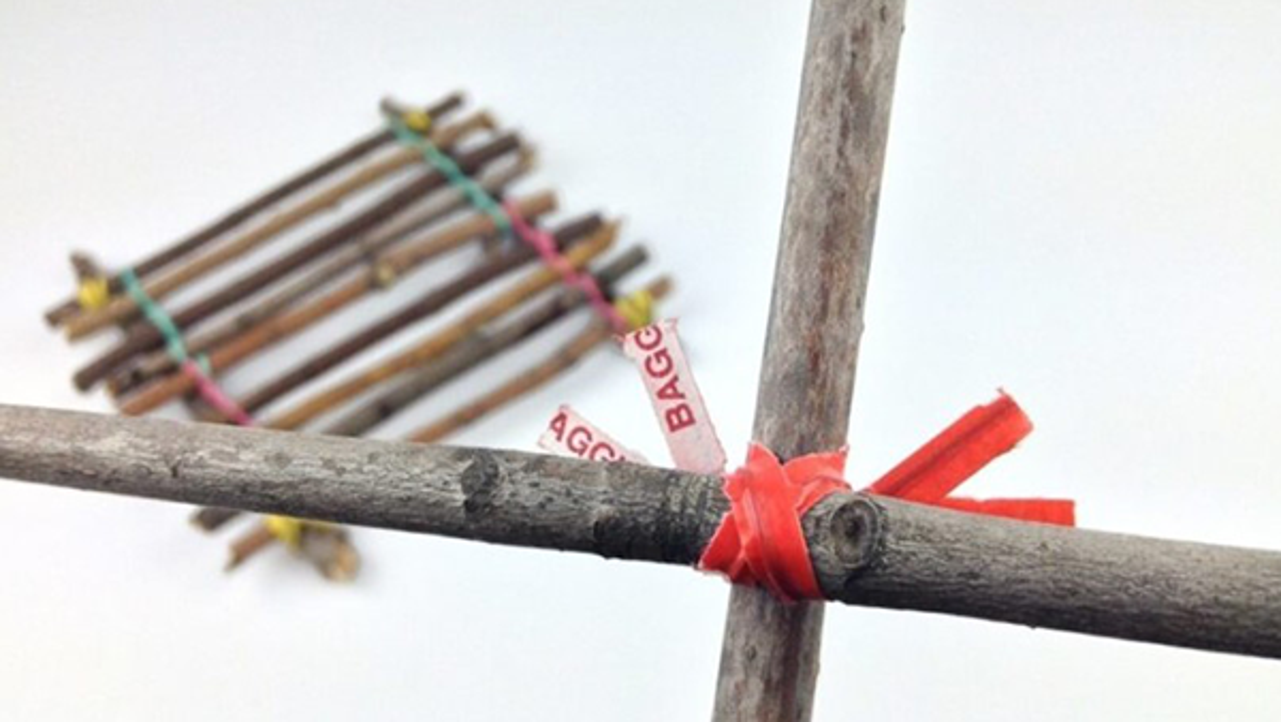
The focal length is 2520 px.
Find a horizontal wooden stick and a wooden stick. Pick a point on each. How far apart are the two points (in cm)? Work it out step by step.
Horizontal wooden stick: pixel (287, 263), depth ≈ 60.3 cm
Wooden stick: pixel (457, 362), depth ≈ 59.7 cm
Difference across the image ≈ 4.8 cm
Depth difference = 60.3 - 59.7 = 0.6 cm
Distance = sqrt(difference across the image^2 + depth difference^2) = sqrt(4.8^2 + 0.6^2) = 4.8 cm
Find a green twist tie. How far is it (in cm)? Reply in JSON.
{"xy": [453, 176], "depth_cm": 61.3}
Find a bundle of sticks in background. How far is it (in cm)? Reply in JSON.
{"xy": [359, 300], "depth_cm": 60.6}
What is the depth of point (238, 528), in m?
0.59
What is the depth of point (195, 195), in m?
0.61
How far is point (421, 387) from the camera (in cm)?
59.6
